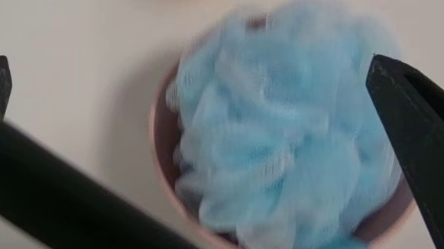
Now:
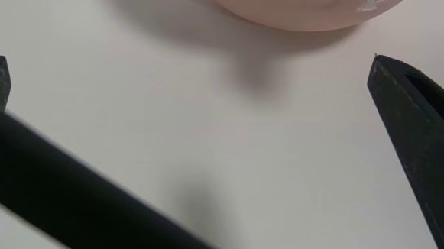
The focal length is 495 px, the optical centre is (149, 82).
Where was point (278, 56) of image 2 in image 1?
hidden
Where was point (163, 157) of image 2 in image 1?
out of view
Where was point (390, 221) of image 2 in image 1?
out of view
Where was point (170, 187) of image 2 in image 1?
out of view
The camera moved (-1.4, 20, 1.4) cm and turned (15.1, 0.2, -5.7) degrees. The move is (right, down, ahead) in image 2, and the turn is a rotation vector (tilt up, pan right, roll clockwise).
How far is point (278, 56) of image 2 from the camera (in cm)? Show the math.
In image 1: hidden, so can't triangulate
Estimated depth ≈ 25.9 cm
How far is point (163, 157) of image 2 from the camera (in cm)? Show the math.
In image 1: out of view, so can't triangulate
Estimated depth ≈ 21.6 cm
